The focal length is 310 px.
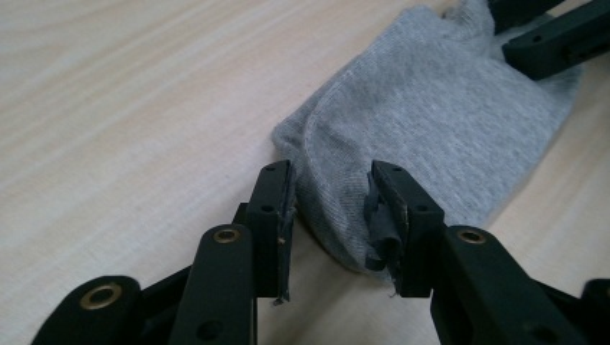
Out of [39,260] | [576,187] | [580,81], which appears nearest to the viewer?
[39,260]

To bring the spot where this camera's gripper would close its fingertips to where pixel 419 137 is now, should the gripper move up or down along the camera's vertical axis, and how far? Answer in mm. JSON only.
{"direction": "up", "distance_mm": 21}

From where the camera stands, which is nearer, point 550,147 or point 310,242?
point 310,242

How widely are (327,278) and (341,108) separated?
5.9 centimetres

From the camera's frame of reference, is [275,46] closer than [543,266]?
No

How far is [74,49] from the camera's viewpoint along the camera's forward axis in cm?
13.8

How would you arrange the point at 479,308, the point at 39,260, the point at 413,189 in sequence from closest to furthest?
the point at 479,308 → the point at 413,189 → the point at 39,260

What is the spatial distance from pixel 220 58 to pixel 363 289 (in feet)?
0.379

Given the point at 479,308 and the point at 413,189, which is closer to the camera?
the point at 479,308

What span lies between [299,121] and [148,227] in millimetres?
64

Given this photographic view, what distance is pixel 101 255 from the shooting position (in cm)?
10.2

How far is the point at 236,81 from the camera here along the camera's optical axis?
0.453 feet

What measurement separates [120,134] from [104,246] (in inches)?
1.74

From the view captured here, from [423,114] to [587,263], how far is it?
0.269ft

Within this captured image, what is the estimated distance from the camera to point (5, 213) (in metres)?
0.105

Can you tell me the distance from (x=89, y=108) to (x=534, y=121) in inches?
7.28

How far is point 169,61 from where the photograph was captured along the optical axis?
0.140m

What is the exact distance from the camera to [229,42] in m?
0.148

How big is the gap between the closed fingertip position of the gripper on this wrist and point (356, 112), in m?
0.031

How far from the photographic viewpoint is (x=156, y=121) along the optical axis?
126mm

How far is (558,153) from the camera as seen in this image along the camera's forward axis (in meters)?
0.137

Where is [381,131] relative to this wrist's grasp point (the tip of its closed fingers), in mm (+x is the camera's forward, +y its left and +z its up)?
(5, -20, 23)

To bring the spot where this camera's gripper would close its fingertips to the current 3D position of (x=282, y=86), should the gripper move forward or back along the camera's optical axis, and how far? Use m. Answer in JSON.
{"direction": "forward", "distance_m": 0.025}

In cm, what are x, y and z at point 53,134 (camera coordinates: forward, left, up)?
(11.9, 9.7, 1.5)

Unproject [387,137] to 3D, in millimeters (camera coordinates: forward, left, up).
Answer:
(117, -31, 13)

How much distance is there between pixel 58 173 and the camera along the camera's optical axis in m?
0.113

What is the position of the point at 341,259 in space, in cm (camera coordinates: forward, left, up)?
(10.5, -1.2, -2.9)
